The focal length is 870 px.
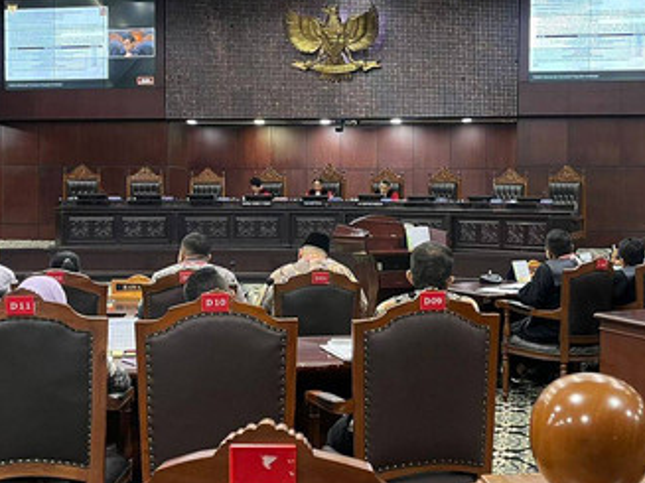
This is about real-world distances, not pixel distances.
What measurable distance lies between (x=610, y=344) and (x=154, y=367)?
115 inches

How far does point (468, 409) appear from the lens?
2774 mm

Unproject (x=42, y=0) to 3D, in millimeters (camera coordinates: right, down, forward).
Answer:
(-4710, -4057, 14649)

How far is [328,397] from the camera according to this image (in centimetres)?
306

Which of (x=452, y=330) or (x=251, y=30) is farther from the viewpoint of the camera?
(x=251, y=30)

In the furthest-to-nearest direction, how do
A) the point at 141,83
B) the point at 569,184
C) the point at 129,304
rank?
1. the point at 141,83
2. the point at 569,184
3. the point at 129,304

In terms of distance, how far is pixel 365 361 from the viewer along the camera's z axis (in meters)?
2.72

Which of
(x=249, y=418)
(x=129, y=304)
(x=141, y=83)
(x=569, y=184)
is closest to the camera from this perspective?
(x=249, y=418)

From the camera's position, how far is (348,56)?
46.0 ft

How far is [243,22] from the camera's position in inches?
562

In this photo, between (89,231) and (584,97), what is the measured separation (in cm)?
762

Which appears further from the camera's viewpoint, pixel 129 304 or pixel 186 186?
pixel 186 186

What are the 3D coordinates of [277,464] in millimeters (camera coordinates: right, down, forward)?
(-55, 275, 1095)

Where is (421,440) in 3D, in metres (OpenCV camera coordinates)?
(0.31, 0.63, 2.76)

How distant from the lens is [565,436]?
1.01 metres

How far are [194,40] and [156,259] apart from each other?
14.3 ft

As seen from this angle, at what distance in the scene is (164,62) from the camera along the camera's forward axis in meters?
14.4

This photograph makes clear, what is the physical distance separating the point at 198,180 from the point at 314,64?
9.13ft

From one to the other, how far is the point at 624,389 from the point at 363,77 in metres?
13.3

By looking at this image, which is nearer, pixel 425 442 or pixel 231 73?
pixel 425 442

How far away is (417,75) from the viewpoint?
1384 cm

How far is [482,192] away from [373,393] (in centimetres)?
1198

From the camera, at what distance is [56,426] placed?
2615mm
